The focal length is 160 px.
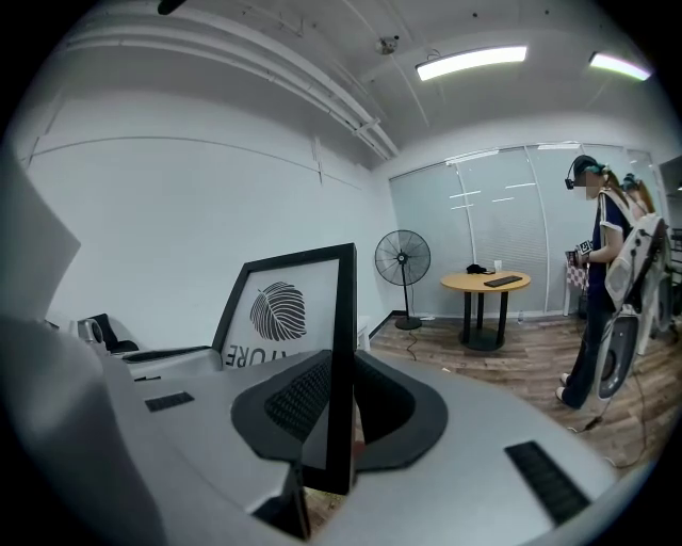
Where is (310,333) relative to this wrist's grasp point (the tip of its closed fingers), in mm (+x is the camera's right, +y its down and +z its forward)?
(-20, -3, 19)

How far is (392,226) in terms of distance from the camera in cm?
258.5

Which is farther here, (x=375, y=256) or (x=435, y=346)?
(x=375, y=256)

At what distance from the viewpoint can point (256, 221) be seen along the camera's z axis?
1077 mm

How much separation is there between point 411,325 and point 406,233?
1.391 m

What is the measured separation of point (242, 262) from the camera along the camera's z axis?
3.250ft

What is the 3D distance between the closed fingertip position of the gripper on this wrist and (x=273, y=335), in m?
0.060

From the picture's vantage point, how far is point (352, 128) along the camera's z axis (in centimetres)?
157.1

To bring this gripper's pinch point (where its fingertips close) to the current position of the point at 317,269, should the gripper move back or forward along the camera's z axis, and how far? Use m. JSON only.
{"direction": "forward", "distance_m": 0.041}

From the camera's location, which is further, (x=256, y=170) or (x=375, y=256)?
(x=375, y=256)

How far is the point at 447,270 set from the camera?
2.228 m

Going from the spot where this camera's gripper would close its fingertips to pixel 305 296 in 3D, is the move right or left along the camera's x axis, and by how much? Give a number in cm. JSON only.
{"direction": "left", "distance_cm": 2.6}

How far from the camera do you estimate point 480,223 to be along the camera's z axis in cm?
181.8

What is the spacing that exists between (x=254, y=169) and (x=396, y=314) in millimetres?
2918

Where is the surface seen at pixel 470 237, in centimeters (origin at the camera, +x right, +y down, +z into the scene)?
(182.2, -50.2, 193.6)

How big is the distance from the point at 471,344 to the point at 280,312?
2207mm

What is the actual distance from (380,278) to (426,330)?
104.7 cm

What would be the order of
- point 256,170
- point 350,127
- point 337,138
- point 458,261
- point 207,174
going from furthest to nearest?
point 458,261, point 337,138, point 350,127, point 256,170, point 207,174

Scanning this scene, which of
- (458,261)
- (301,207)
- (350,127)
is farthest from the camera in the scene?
(458,261)

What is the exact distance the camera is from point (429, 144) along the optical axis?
1925 mm

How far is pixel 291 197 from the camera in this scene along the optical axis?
1326mm

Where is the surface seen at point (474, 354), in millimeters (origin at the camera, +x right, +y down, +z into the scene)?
(1425, 893, 1350)

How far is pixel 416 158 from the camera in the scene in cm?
211.3

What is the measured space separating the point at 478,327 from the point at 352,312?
255.9cm

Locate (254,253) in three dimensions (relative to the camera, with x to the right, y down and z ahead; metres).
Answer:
(-0.635, -0.136, 1.060)

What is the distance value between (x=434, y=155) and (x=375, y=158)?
1002mm

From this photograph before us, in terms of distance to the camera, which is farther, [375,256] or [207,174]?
[375,256]
